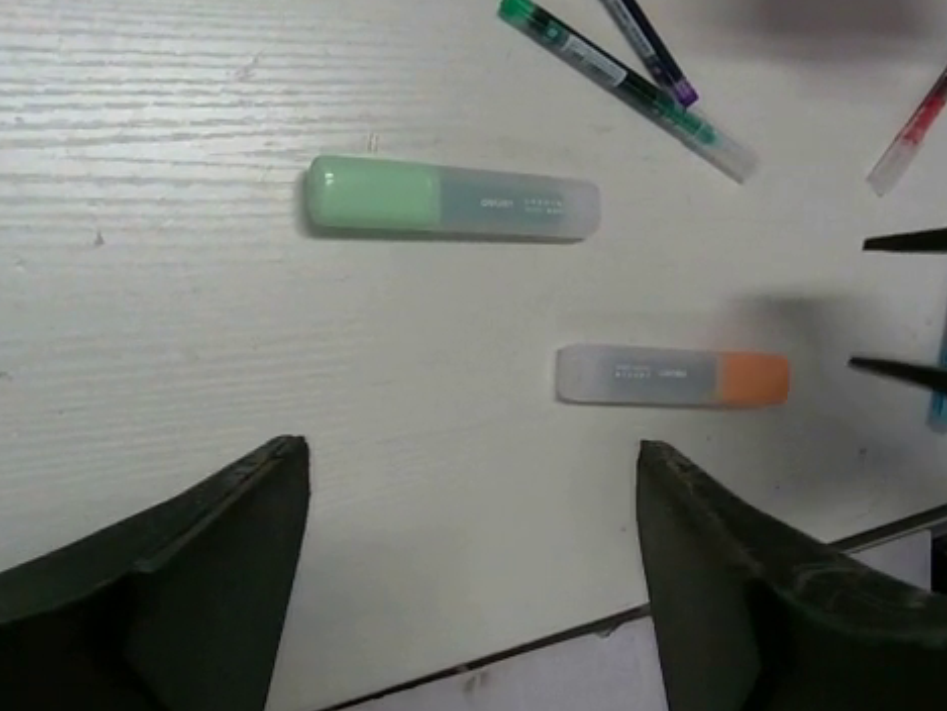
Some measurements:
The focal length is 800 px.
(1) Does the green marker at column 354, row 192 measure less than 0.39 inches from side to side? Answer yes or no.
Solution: No
